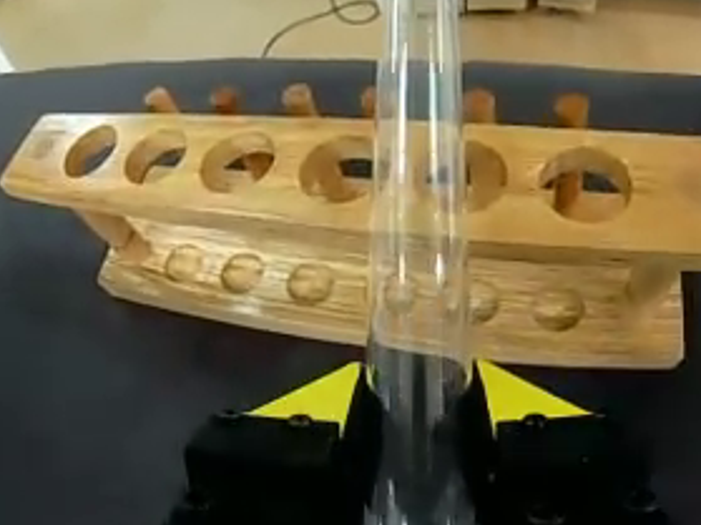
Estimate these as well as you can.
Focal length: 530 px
- which one closer to camera, the wooden rack at pixel x=332, y=217 or the surface at x=18, y=383?
[a] the wooden rack at pixel x=332, y=217 [b] the surface at x=18, y=383
- a
- How far off is the surface at x=619, y=405 from whoever took this picture?
[a] 16.2 centimeters [b] 10.0 centimeters
- a
- Could you estimate how far the surface at x=543, y=11 is from the camera?
[a] 1000.0 centimeters [b] 263.1 centimeters [c] 134.9 centimeters [d] 512.9 centimeters
- c
- How far away from the viewer does the surface at x=551, y=368 sit?
[a] 78.6 centimeters [b] 17.5 centimeters [c] 37.1 centimeters
- b
